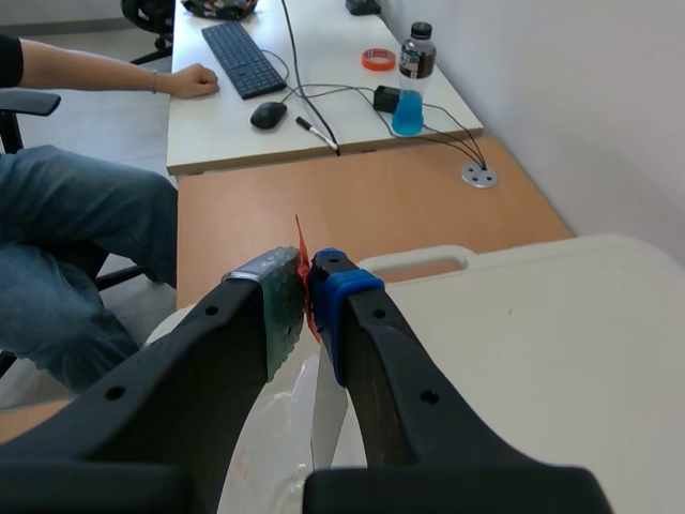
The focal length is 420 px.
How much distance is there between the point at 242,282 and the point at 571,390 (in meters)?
0.346

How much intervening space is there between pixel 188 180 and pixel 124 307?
877 mm

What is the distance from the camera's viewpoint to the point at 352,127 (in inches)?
36.62

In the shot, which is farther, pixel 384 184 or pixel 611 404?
pixel 384 184

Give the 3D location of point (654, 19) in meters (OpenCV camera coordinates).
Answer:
(0.402, -0.308, 0.543)

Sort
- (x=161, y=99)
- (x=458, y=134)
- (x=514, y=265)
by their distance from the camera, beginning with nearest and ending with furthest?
(x=514, y=265) → (x=458, y=134) → (x=161, y=99)

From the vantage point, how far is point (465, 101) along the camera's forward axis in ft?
3.423

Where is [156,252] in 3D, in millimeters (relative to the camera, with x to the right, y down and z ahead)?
(-544, -7, 1181)

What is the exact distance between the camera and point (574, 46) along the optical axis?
2.229ft

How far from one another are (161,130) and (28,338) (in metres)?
1.558

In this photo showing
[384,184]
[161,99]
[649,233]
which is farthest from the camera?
[161,99]

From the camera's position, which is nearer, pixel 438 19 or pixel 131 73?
pixel 131 73

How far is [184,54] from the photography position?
3.721 ft

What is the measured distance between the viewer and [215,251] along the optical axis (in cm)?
71.4

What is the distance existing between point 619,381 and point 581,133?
490 mm

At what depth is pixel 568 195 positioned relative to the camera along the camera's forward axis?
754 mm

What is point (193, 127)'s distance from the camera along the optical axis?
3.019 feet

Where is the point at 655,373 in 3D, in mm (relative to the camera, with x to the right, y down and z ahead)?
(268, 104, 360)

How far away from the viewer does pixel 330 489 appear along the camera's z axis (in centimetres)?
4.1

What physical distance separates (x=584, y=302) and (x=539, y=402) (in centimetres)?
12.1

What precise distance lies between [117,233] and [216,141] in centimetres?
43.5

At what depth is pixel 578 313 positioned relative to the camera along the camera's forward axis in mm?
398

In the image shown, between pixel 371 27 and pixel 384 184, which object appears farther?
pixel 371 27
